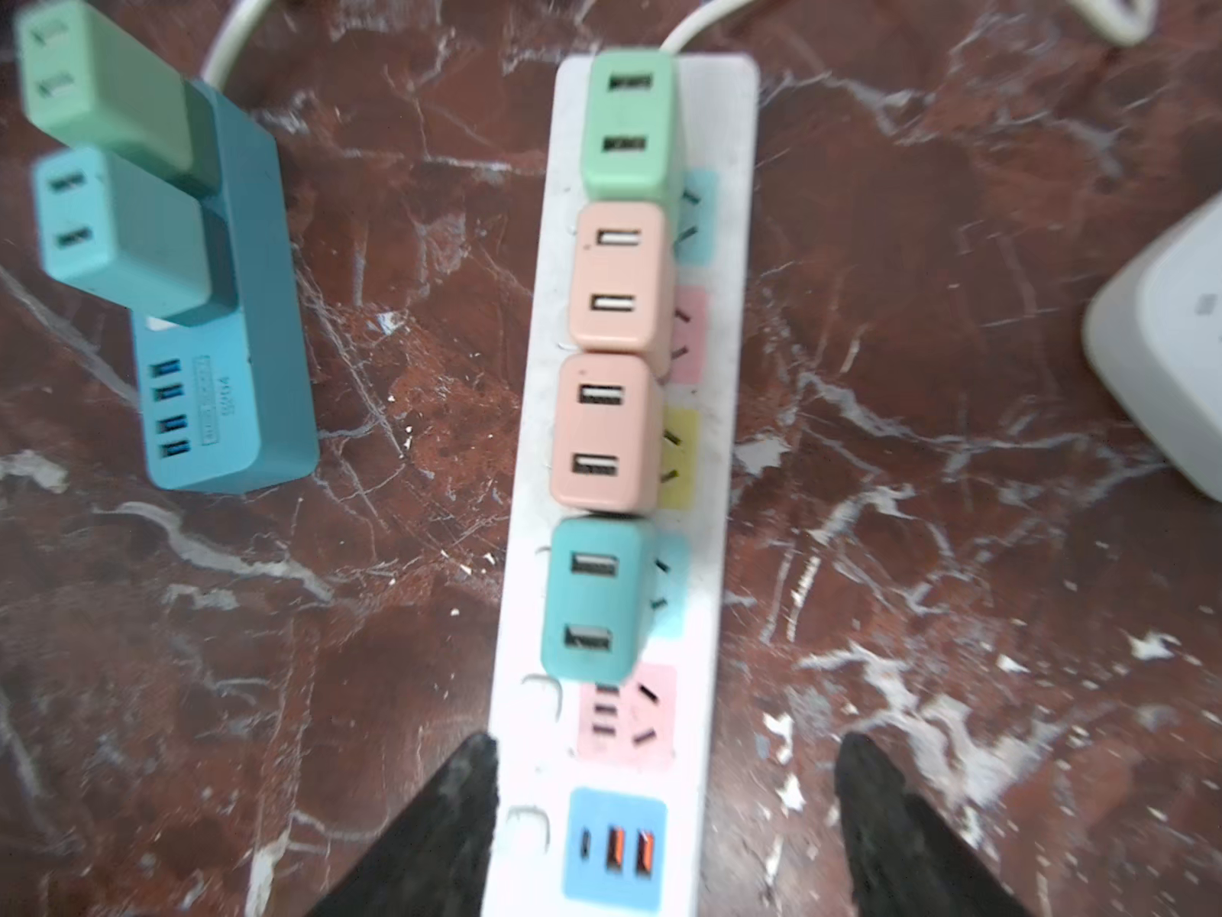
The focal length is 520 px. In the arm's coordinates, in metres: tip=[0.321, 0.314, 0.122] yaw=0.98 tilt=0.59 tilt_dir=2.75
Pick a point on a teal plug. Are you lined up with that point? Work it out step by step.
Teal plug: at (597, 598)
Spot straight below the gripper: (687, 645)
Offset right in the picture ~ -0.021 m
Offset up in the picture ~ 0.021 m
Picture right, in the arm's axes = (cos(yaw), sin(yaw)) = (cos(0.98), sin(0.98)) = (0.557, 0.830)
Picture up, in the arm's axes = (-sin(yaw), cos(yaw)) = (-0.830, 0.557)
Move = offset right * picture right + offset up * picture up = -0.021 * (0.557, 0.830) + 0.021 * (-0.830, 0.557) = (-0.029, -0.006) m
Target = tip + move = (0.321, 0.314) + (-0.029, -0.006) = (0.292, 0.308) m
Length of the move = sqrt((-0.029)**2 + (-0.006)**2) = 0.030 m
Lined up (within 0.02 m)? 0.030 >= 0.02, so no
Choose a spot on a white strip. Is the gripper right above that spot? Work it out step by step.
White strip: at (733, 238)
Spot straight below the gripper: (687, 645)
Offset right in the picture ~ 0.018 m
Offset up in the picture ~ 0.136 m
Picture right, in the arm's axes = (cos(yaw), sin(yaw)) = (cos(0.98), sin(0.98)) = (0.557, 0.830)
Picture up, in the arm's axes = (-sin(yaw), cos(yaw)) = (-0.830, 0.557)
Move = offset right * picture right + offset up * picture up = 0.018 * (0.557, 0.830) + 0.136 * (-0.830, 0.557) = (-0.103, 0.091) m
Target = tip + move = (0.321, 0.314) + (-0.103, 0.091) = (0.218, 0.405) m
Length of the move = sqrt((-0.103)**2 + 0.091**2) = 0.137 m
Lined up (within 0.02 m)? 0.137 >= 0.02, so no
